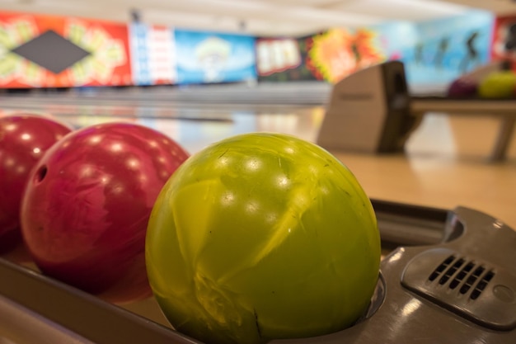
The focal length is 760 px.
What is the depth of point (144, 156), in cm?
94.8
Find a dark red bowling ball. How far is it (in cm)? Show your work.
Position in the image: (97, 206)
Edges: (72, 284), (125, 124)
Apparent size = √((125 − 72)² + (284 − 124)²) = 169 px
True size ≈ 20.5 cm
Depth = focal length × true size ÷ apparent size = 760 × 20.5 ÷ 169 = 92.2 cm
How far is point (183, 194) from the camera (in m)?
0.85
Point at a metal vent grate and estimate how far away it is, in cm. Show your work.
Position in the image: (462, 275)
Edges: (433, 270), (489, 281)
Apparent size = √((489 − 433)² + (281 − 270)²) = 57 px
True size ≈ 6.6 cm
Depth = focal length × true size ÷ apparent size = 760 × 6.6 ÷ 57 = 88.0 cm
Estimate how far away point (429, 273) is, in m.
0.89
